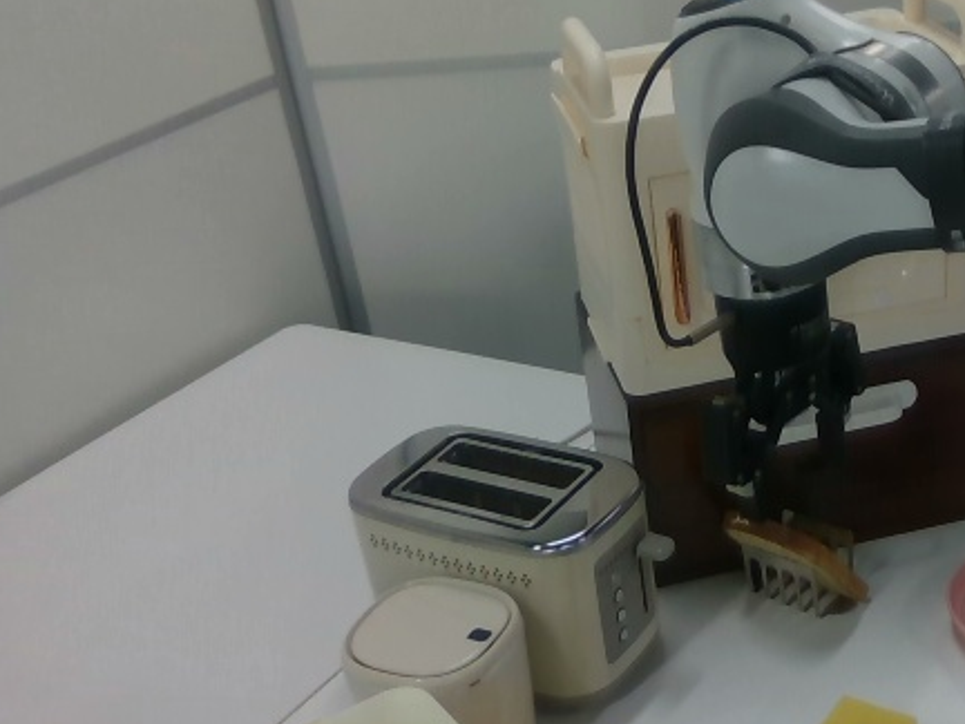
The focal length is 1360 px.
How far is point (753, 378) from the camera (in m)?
0.897
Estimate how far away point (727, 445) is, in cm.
89.4
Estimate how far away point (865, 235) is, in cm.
69.2
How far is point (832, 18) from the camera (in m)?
0.770
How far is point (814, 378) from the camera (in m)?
0.927
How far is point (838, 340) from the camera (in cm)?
95.9
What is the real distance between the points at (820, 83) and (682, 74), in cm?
11.7
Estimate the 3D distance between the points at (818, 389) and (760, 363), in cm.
6.6
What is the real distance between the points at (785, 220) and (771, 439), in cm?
24.0
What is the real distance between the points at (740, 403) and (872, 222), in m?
0.235
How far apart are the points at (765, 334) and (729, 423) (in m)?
0.062
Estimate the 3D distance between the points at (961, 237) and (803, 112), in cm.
10.2
